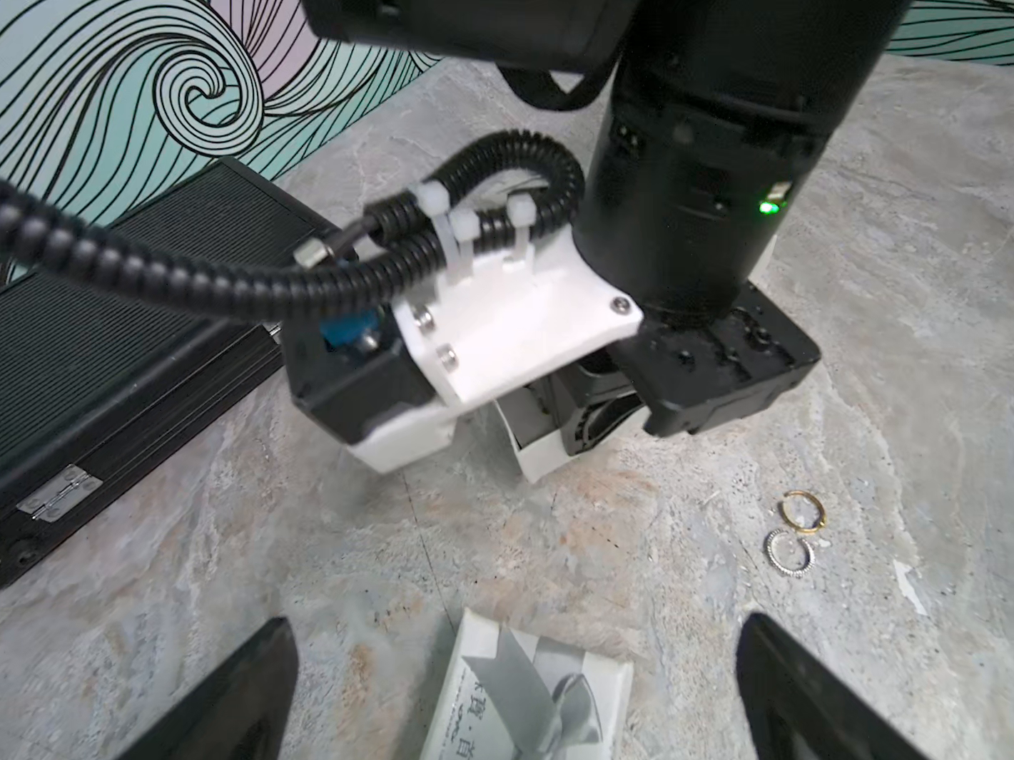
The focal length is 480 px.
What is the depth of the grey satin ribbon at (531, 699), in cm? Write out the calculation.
Actual size ≈ 3.6 cm
Opposite edges: (498, 714), (585, 677)
Size in the image = √((585 − 498)² + (714 − 677)²) = 95 px
Distance = focal length × actual size ÷ size in the image = 480 × 3.6 ÷ 95 = 18.2 cm
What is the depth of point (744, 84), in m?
0.10
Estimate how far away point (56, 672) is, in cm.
26.3
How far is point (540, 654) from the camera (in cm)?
19.5
